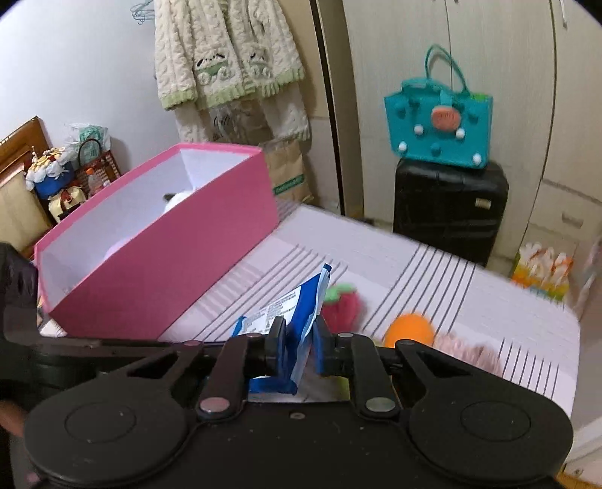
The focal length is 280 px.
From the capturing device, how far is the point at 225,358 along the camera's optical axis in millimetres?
81

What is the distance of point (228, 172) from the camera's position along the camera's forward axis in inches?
10.89

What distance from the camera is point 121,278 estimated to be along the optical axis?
21.4 centimetres

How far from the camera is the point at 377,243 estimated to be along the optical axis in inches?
12.74

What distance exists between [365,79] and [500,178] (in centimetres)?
56.3

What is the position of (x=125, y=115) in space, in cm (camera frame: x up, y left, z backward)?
(76.2, 89.8, -112.2)

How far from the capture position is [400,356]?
0.265ft

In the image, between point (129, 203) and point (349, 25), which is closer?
point (129, 203)

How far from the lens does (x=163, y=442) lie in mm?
40

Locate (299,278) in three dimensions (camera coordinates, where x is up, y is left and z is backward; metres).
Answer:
(-0.020, -0.004, -0.302)

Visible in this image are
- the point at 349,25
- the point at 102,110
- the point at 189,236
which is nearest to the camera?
the point at 189,236

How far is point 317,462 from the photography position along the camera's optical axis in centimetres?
3.9

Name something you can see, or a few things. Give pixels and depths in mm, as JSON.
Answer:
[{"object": "pink box", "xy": [158, 263], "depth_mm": 244}, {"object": "orange toy", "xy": [409, 329], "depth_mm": 194}, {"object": "strawberry toy", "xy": [340, 301], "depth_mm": 227}, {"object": "striped bed", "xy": [451, 271], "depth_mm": 272}]

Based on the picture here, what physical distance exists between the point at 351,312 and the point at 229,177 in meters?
0.18

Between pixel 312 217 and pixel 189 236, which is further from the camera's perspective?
pixel 312 217

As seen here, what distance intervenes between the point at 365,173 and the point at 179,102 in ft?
2.51

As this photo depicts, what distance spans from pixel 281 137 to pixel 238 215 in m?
1.02

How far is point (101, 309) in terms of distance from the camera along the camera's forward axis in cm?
20.3
